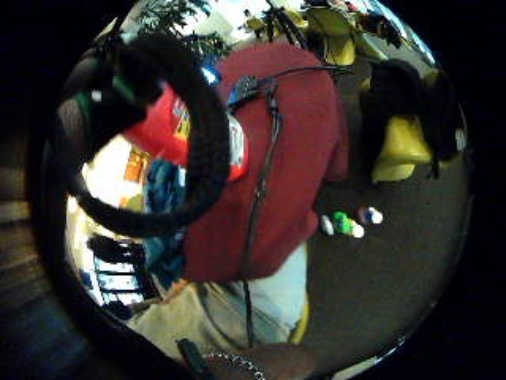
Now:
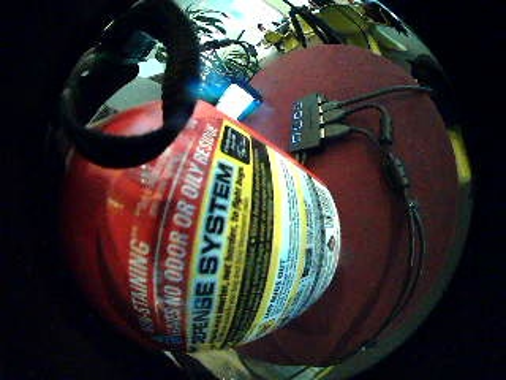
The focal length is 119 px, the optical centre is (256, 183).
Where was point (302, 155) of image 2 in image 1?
[233, 110]
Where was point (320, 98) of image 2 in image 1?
[249, 81]
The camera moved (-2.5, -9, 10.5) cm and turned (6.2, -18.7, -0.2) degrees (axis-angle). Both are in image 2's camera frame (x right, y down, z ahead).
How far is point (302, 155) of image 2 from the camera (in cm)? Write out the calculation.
Same point in image 1: (233, 110)
Lens distortion: too large to triangulate
Estimated depth ≈ 12.7 cm
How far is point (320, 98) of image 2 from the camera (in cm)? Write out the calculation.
Same point in image 1: (249, 81)
Lens distortion: too large to triangulate
Estimated depth ≈ 11.9 cm
